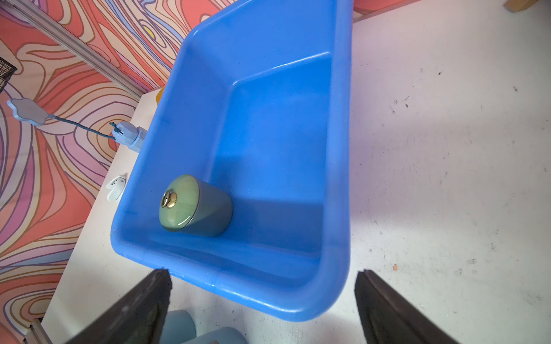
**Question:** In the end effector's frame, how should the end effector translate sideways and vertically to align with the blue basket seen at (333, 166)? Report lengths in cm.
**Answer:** right by 5.2 cm, up by 2.2 cm

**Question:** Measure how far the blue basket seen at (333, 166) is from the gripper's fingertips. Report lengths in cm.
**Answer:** 9.6 cm

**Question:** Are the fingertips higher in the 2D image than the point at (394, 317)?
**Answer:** yes

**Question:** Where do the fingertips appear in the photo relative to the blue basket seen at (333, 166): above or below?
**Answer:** below

